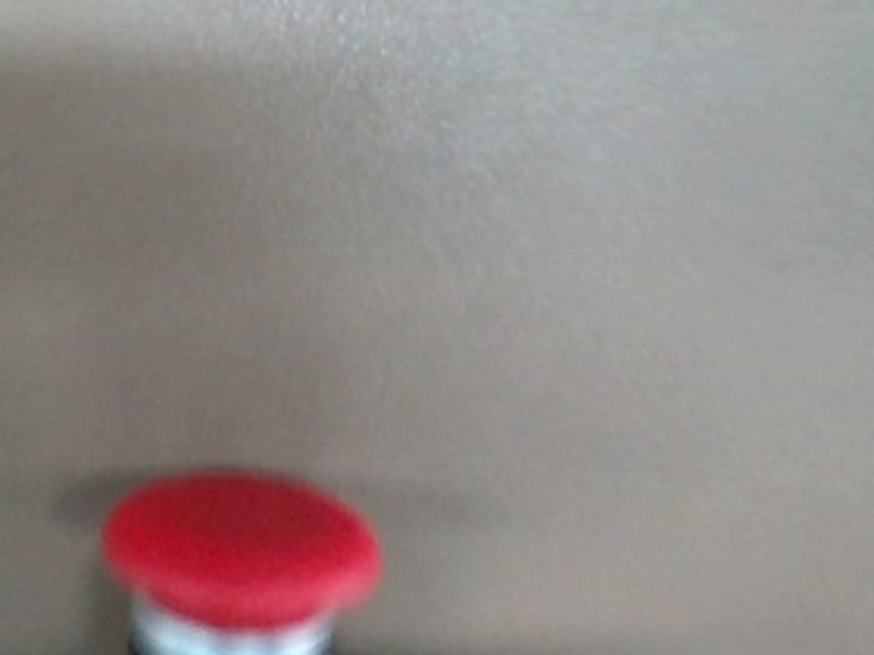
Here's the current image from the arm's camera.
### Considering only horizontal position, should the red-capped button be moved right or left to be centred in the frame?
Right

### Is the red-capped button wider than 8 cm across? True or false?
False

